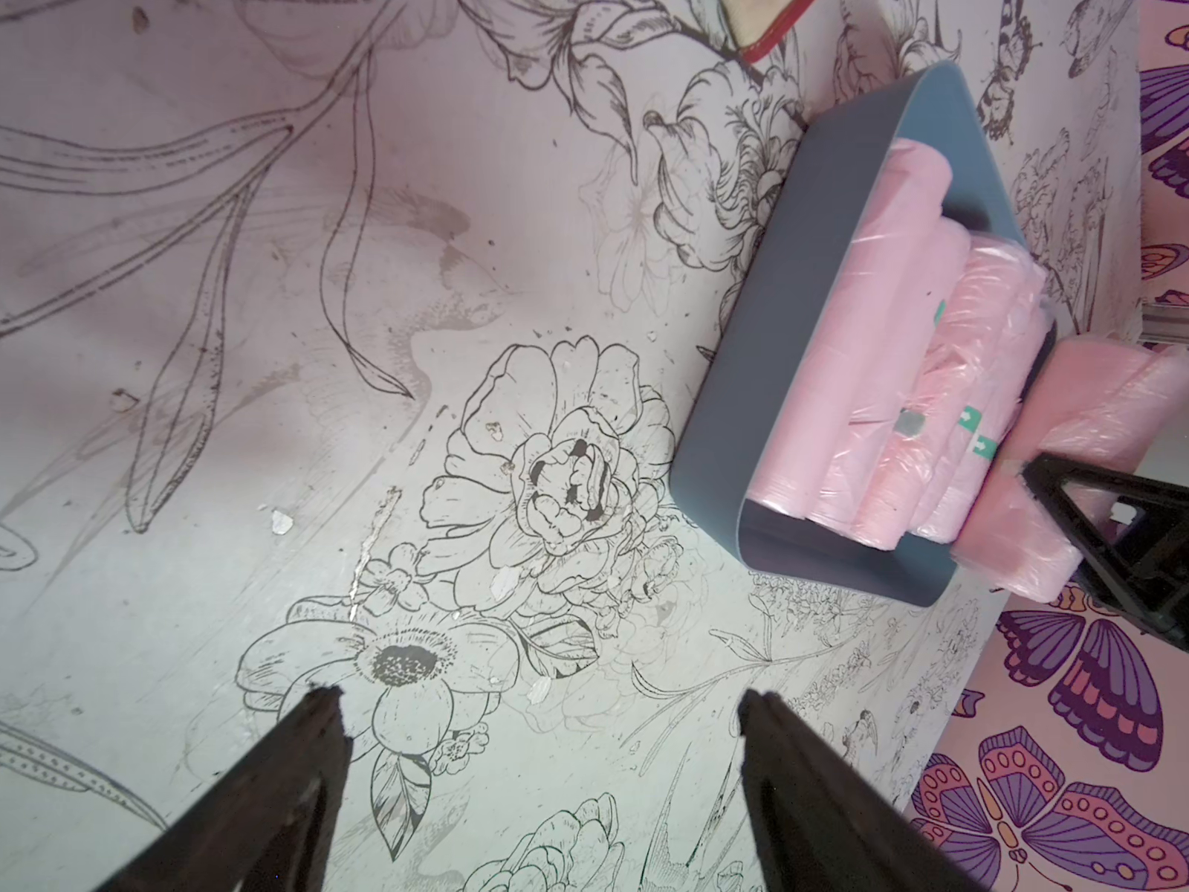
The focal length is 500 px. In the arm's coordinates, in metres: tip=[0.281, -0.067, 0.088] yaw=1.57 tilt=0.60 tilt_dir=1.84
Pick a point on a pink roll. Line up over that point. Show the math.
Pink roll: pixel (905, 202)
Spot straight below the gripper: (412, 539)
Gap right in the image ≈ 0.168 m
Gap up in the image ≈ 0.095 m
Image right, in the arm's axes = (cos(yaw), sin(yaw)) = (cos(1.57), sin(1.57)) = (0.001, 1.000)
Image up, in the arm's axes = (-sin(yaw), cos(yaw)) = (-1.000, 0.001)
Move = gap right · image right + gap up · image up = 0.168 · (0.001, 1.000) + 0.095 · (-1.000, 0.001) = (-0.095, 0.168) m
Goal = tip + move = (0.281, -0.067) + (-0.095, 0.168) = (0.186, 0.101) m
Distance to move = √((-0.095)² + 0.168²) = 0.193 m
Lined up before the move (within 0.02 m)? 0.193 ≥ 0.02, so no
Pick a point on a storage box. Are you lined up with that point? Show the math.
Storage box: pixel (801, 258)
Spot straight below the gripper: (412, 539)
Gap right in the image ≈ 0.147 m
Gap up in the image ≈ 0.078 m
Image right, in the arm's axes = (cos(yaw), sin(yaw)) = (cos(1.57), sin(1.57)) = (0.001, 1.000)
Image up, in the arm's axes = (-sin(yaw), cos(yaw)) = (-1.000, 0.001)
Move = gap right · image right + gap up · image up = 0.147 · (0.001, 1.000) + 0.078 · (-1.000, 0.001) = (-0.078, 0.147) m
Goal = tip + move = (0.281, -0.067) + (-0.078, 0.147) = (0.203, 0.080) m
Distance to move = √((-0.078)² + 0.147²) = 0.166 m
Lined up (within 0.02 m)? 0.166 ≥ 0.02, so no
